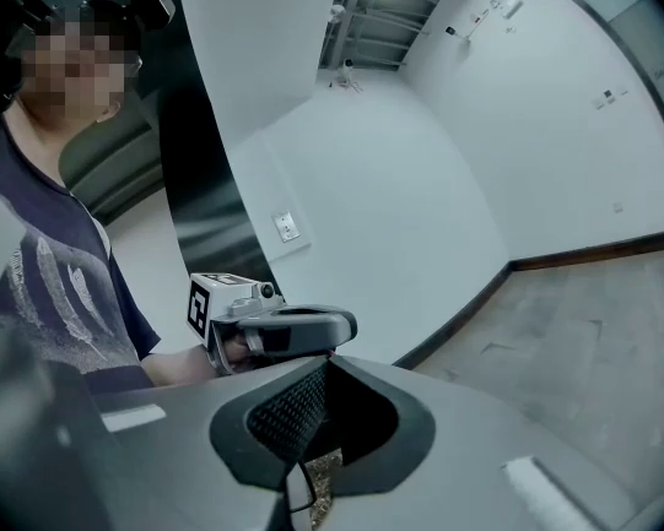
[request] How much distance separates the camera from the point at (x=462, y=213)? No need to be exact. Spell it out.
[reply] One hundred seventy-eight centimetres.
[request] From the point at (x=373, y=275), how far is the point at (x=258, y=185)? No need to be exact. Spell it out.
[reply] One hundred fifteen centimetres.
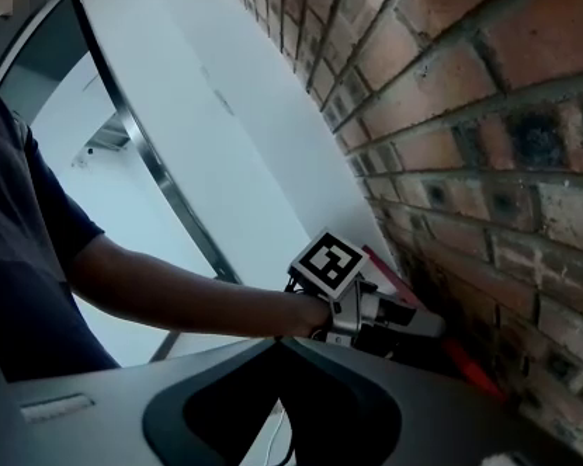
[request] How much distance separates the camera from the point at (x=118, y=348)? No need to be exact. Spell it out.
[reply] One hundred seventy-five centimetres.
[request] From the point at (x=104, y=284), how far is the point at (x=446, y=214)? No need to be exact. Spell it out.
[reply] Forty-five centimetres.
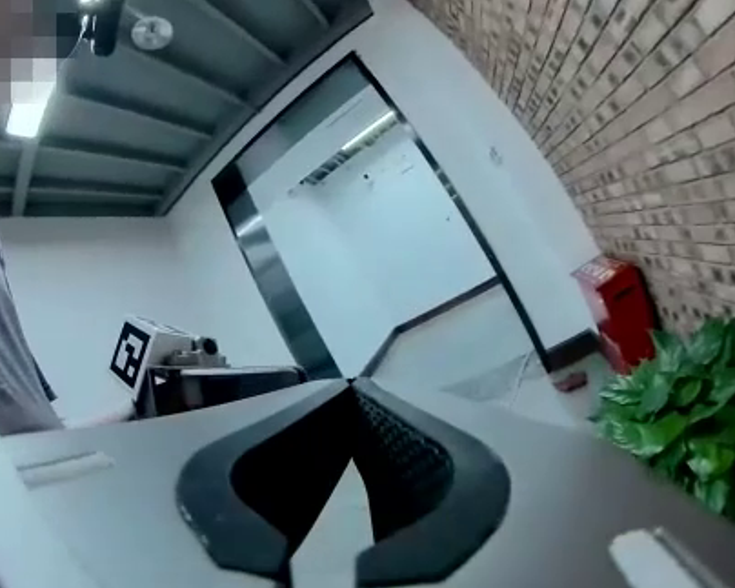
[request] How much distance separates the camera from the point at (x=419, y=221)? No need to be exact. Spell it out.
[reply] Four hundred seventy centimetres.
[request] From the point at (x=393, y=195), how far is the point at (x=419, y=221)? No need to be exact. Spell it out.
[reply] Sixty-seven centimetres.
